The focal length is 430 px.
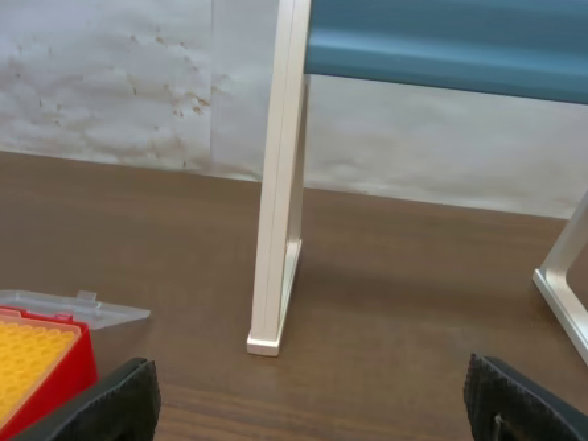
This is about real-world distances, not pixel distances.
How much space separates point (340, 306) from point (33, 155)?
1.821 ft

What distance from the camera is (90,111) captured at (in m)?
0.64

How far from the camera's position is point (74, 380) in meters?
0.27

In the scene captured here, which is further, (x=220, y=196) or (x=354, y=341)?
(x=220, y=196)

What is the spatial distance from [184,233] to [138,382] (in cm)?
43.7

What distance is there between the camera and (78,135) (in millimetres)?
661

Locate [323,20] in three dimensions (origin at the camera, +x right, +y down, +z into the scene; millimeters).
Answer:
(20, -134, 292)

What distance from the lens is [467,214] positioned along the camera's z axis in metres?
0.60

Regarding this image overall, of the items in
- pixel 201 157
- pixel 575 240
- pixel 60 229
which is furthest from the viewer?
pixel 201 157

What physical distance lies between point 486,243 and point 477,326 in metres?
0.17

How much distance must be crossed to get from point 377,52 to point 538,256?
364 mm

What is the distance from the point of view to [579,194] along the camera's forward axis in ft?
1.96

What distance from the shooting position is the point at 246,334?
0.37 meters

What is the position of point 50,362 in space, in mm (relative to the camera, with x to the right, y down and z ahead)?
(-141, 83, 255)

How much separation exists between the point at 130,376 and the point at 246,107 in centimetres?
56.0

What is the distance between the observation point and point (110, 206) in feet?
1.81

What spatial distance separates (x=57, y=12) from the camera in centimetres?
59.3

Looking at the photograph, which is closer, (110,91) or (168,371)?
(168,371)

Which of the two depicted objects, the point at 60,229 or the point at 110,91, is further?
the point at 110,91

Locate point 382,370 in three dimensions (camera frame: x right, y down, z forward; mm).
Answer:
(71, 120, 339)

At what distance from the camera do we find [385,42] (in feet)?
0.95

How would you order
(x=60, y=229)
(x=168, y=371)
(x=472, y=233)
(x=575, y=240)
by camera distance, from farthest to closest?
(x=472, y=233), (x=60, y=229), (x=575, y=240), (x=168, y=371)

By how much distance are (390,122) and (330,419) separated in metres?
0.42
